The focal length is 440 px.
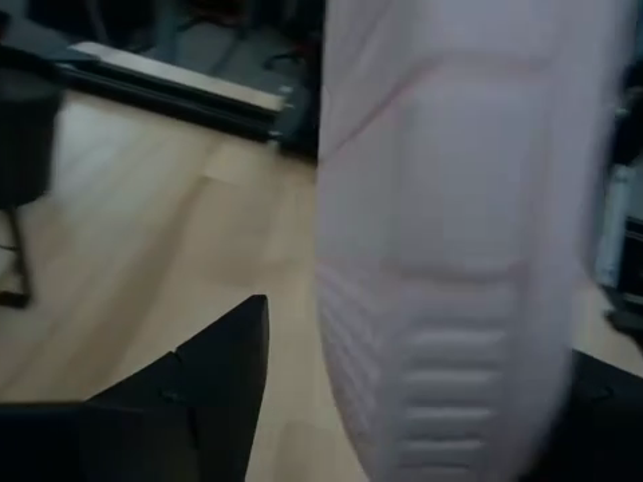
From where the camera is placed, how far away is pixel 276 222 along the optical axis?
0.451 metres

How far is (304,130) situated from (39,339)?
0.414 metres

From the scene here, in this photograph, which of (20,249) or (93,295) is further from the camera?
(93,295)

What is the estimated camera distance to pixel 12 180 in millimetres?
339

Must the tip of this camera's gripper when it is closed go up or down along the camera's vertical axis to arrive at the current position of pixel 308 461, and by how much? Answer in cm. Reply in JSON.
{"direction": "down", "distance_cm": 11.3}

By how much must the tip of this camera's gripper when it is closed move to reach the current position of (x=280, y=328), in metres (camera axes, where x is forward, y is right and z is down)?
(0.227, -0.041, 0.048)

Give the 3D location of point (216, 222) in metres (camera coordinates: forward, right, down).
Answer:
(0.423, -0.103, -0.018)

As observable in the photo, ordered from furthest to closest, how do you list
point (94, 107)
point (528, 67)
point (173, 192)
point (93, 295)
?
point (94, 107), point (173, 192), point (93, 295), point (528, 67)

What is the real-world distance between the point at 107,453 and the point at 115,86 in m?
0.627

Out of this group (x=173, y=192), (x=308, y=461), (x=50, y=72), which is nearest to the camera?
(x=308, y=461)

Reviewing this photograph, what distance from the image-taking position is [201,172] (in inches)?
19.37

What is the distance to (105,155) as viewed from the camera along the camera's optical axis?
462 millimetres

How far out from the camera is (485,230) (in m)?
0.053

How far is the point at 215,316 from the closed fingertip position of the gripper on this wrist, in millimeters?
240

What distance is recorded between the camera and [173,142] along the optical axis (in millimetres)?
529

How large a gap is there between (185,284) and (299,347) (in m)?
0.104

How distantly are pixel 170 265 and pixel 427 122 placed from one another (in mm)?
337

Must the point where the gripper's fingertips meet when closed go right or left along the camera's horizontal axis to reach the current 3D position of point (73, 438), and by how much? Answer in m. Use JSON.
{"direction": "left", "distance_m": 0.030}

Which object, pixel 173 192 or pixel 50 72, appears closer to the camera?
pixel 50 72

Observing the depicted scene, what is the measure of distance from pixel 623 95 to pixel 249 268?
47.6cm

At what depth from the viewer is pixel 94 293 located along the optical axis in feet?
1.025

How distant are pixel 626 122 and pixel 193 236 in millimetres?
521

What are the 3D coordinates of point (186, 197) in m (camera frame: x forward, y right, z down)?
(0.442, -0.138, -0.044)

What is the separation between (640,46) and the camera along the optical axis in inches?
19.21

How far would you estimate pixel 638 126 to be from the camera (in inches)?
20.57

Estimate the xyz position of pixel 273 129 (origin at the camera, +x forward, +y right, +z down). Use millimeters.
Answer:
(592, -65, -152)

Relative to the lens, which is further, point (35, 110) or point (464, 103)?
point (35, 110)
